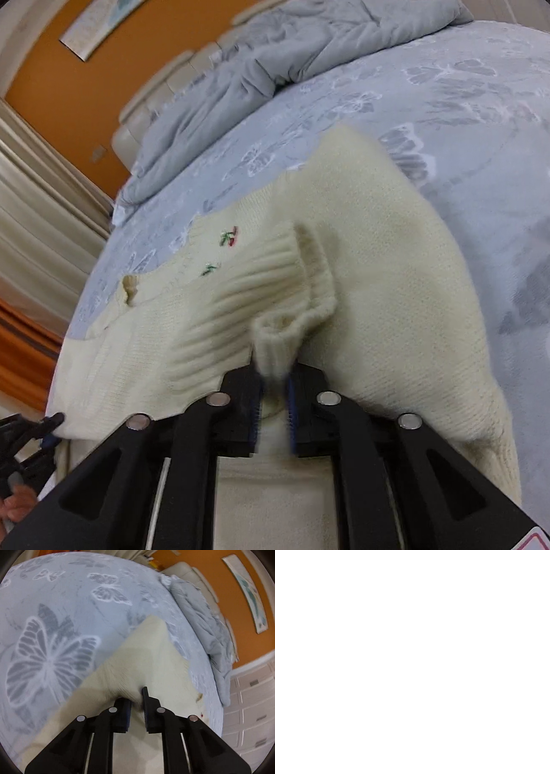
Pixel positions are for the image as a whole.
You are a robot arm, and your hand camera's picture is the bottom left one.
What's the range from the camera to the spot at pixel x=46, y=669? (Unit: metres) 0.083 m
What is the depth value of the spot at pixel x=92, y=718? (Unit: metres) 0.071 m
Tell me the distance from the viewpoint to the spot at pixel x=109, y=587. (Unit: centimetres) 19.2 cm
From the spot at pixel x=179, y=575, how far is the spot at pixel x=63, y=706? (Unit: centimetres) 158.0 cm
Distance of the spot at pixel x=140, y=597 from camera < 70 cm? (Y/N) Y
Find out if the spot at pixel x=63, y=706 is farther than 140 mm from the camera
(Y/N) N
